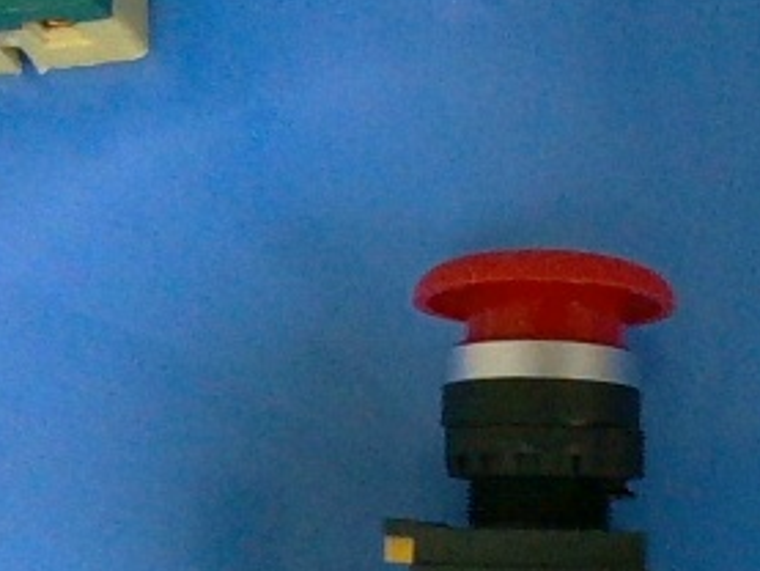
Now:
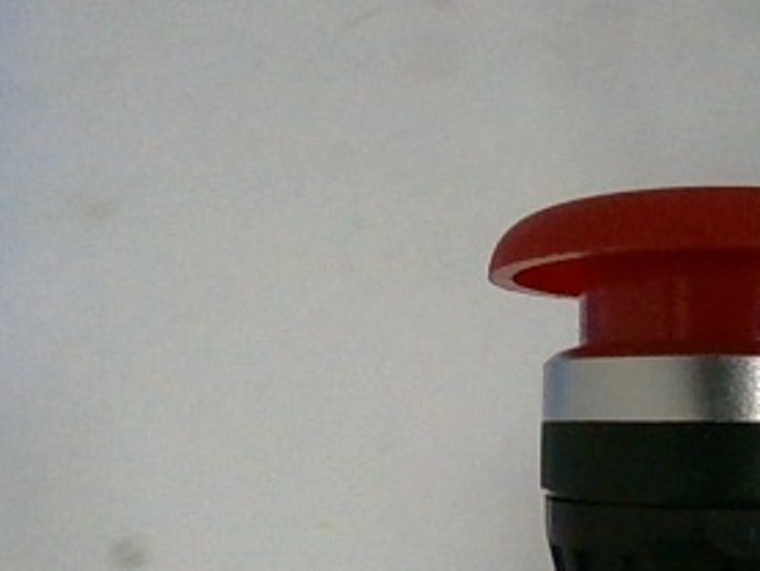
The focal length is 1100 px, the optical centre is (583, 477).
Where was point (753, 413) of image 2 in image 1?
moved
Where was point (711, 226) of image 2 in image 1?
moved
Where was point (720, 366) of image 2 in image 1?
moved
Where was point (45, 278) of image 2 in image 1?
out of view
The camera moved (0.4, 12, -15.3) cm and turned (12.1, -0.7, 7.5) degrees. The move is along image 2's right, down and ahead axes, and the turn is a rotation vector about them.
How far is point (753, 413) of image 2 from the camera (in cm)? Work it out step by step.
Match in image 1: it moved, so can't triangulate
Depth: about 8.2 cm
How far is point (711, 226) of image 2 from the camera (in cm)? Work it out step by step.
Match in image 1: it moved, so can't triangulate
Depth: about 8.1 cm
